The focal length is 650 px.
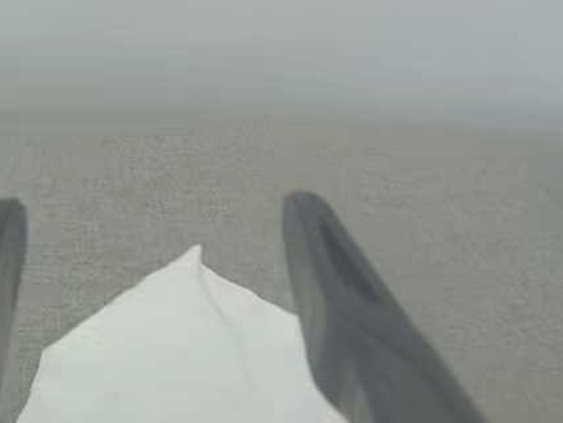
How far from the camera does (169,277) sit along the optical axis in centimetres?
30.5

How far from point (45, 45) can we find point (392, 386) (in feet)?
1.674

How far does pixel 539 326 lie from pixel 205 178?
18.9cm

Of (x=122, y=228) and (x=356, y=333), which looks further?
(x=122, y=228)

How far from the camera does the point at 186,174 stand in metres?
0.363

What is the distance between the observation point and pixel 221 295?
0.308m

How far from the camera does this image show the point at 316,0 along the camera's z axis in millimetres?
559

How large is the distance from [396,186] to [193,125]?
12.9cm

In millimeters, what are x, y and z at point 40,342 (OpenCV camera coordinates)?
(-100, 55, 264)

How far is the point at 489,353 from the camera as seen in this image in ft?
1.090

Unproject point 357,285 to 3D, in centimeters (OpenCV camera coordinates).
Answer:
(0.9, 0.9, 8.6)

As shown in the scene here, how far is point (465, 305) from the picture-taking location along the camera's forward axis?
13.80 inches

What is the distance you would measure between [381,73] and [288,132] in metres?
0.252

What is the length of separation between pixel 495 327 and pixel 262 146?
0.162 metres

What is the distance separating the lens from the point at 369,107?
674mm

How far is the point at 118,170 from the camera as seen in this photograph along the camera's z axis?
0.352 metres

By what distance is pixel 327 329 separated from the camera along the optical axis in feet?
0.275

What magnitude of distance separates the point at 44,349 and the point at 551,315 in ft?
0.844

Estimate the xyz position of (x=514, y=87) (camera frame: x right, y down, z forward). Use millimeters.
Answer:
(241, -131, 714)
